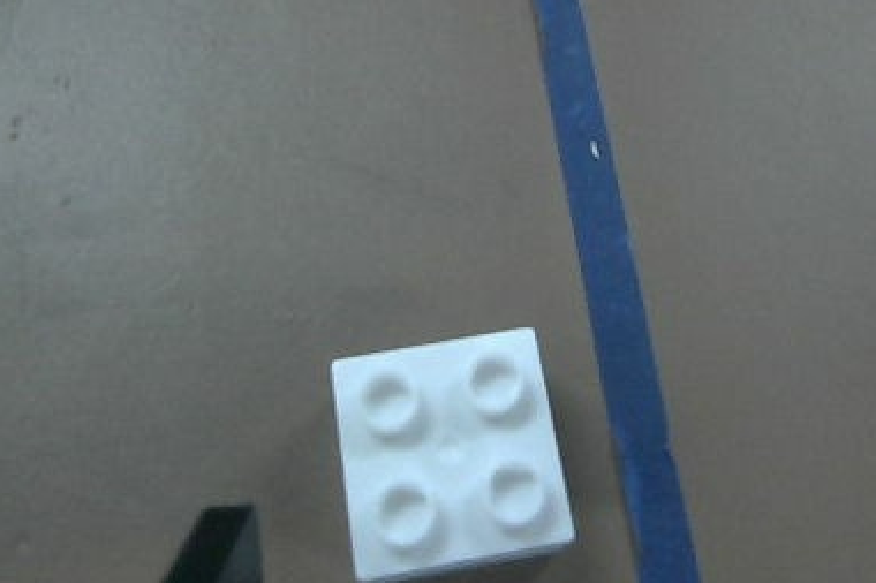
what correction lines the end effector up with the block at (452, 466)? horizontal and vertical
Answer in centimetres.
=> left: 1.9cm; up: 1.1cm
